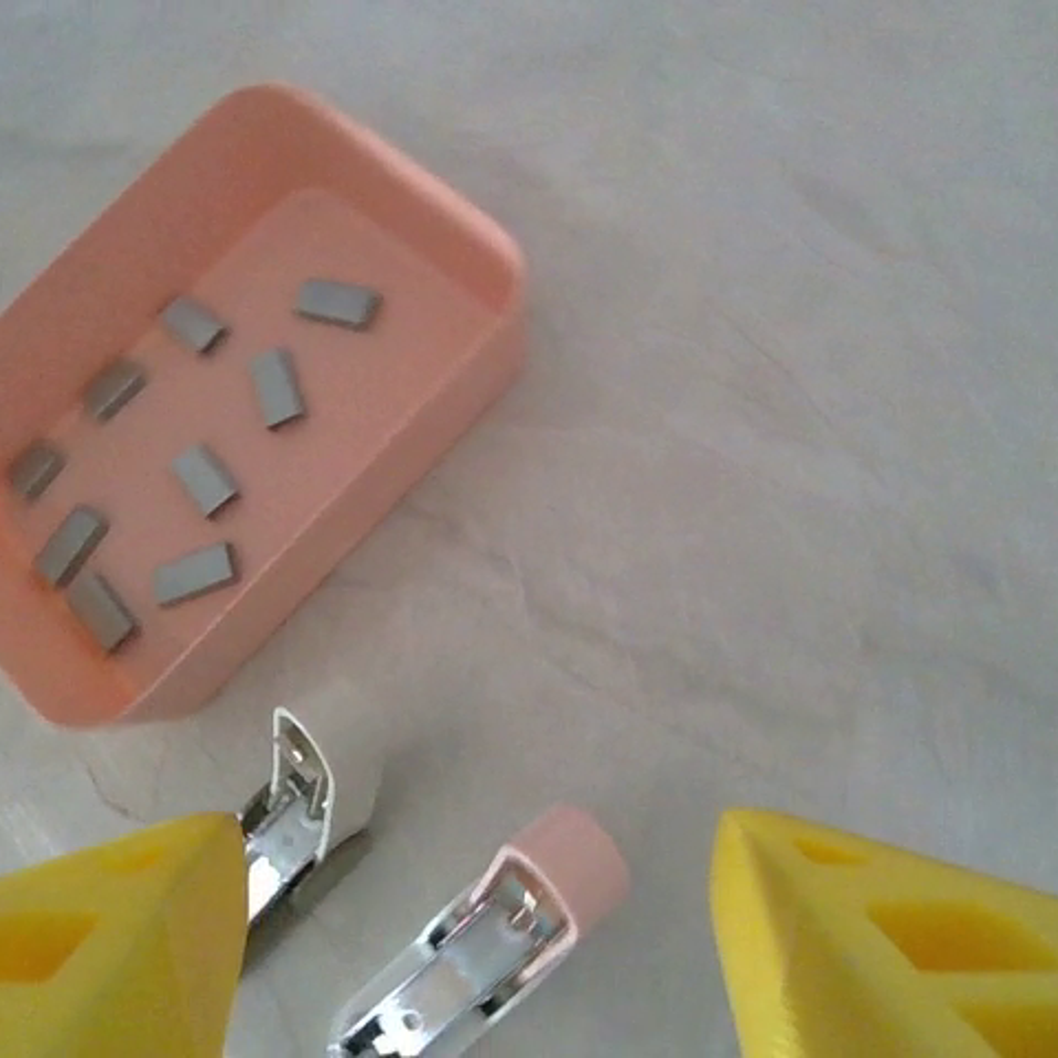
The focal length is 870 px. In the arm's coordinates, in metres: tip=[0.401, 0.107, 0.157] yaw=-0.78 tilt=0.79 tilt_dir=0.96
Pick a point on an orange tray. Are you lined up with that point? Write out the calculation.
Orange tray: at (430, 411)
Going straight down, the gripper lands at: (542, 840)
Error right in the image ~ -0.028 m
Error up in the image ~ 0.107 m
Image right, in the arm's axes = (cos(yaw), sin(yaw)) = (cos(-0.78), sin(-0.78)) = (0.711, -0.703)
Image up, in the arm's axes = (-sin(yaw), cos(yaw)) = (0.703, 0.711)
Move = error right * image right + error up * image up = -0.028 * (0.711, -0.703) + 0.107 * (0.703, 0.711) = (0.055, 0.096) m
New position = tip + move = (0.401, 0.107) + (0.055, 0.096) = (0.456, 0.203) m
Distance to move = sqrt(0.055**2 + 0.096**2) = 0.111 m
Lined up (within 0.02 m)? 0.111 >= 0.02, so no
